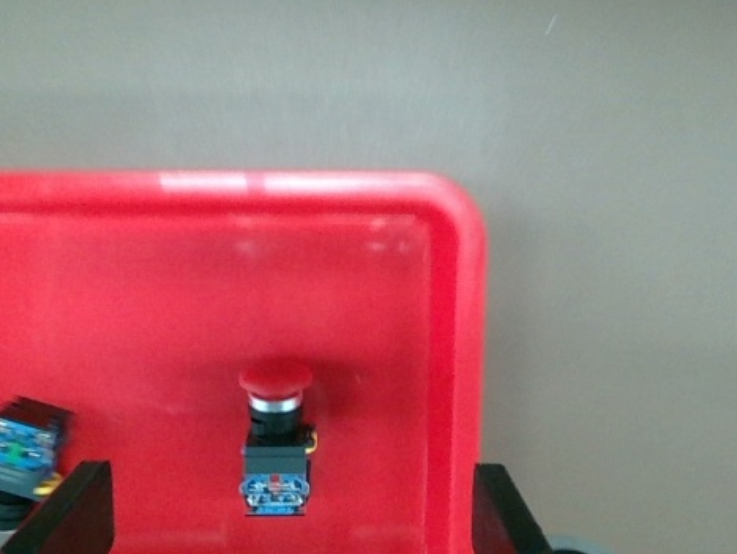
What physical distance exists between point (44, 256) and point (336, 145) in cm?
17.1

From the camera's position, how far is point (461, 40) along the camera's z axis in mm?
327

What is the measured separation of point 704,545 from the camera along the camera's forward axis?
15.27 inches

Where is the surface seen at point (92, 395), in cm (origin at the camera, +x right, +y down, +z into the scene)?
(-15.6, 6.7, 33.8)

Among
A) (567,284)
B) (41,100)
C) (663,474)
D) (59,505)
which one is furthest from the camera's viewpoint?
(663,474)

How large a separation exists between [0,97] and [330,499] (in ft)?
0.951

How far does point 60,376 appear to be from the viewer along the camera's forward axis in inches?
13.18

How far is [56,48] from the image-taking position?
309 mm

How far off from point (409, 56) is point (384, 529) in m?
0.272

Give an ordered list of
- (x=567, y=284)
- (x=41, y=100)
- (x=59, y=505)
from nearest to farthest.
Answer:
(x=59, y=505), (x=41, y=100), (x=567, y=284)

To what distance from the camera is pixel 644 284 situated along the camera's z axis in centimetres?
35.8

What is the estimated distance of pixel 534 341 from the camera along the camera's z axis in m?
0.358

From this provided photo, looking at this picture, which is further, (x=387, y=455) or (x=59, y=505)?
(x=387, y=455)

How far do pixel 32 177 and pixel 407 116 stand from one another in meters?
0.196

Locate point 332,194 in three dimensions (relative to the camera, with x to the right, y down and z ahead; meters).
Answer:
(-0.019, -0.042, 0.308)

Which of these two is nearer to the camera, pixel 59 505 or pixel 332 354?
pixel 59 505

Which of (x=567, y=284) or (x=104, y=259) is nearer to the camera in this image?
(x=104, y=259)

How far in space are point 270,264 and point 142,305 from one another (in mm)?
74

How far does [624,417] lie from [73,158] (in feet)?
1.133

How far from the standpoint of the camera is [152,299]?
1.092ft

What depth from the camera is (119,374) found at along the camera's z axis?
1.109 ft

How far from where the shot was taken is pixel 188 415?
1.135ft

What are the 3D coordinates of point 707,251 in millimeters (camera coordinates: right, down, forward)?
(193, -15, 359)
